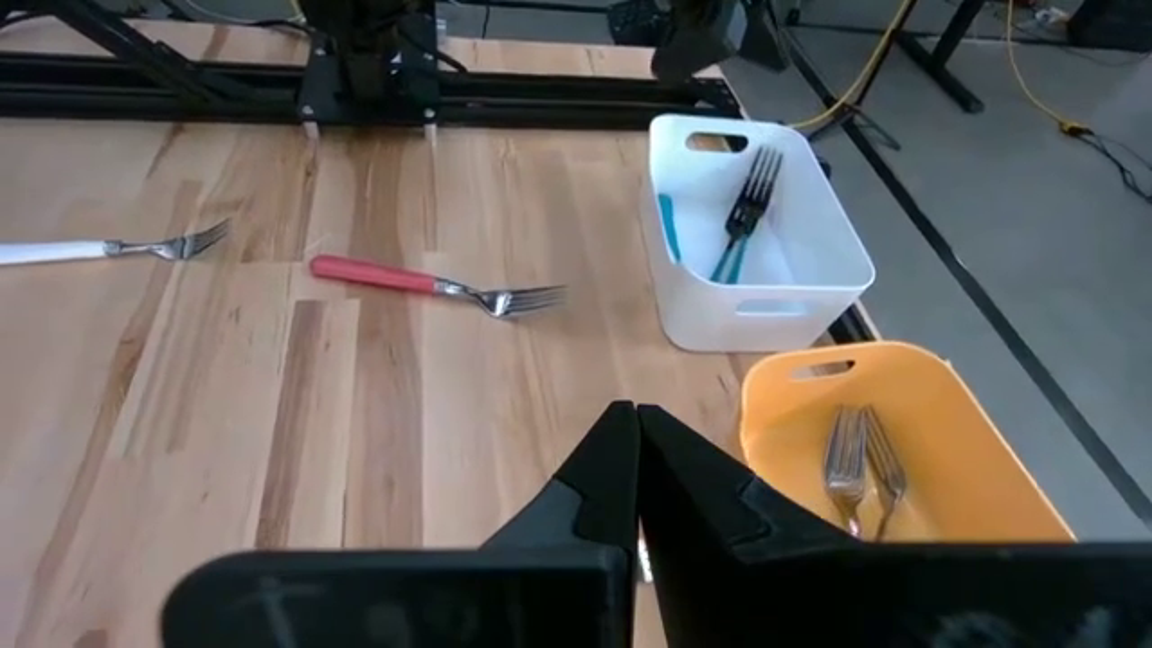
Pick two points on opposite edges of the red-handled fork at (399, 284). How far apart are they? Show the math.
Physical size ≈ 18.1 cm
Edge pixels: (312, 273), (555, 305)
Apparent size = √((555 − 312)² + (305 − 273)²) = 245 px
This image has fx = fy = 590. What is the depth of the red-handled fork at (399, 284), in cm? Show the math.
Distance = focal length × physical size / apparent size = 590 × 18.1 / 245 = 43.6 cm
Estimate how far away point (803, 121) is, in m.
2.410
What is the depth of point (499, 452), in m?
0.367
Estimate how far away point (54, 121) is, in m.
0.499
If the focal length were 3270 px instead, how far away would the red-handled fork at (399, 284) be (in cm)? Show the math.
Distance = focal length × physical size / apparent size = 3270 × 18.1 / 245 = 241.6 cm
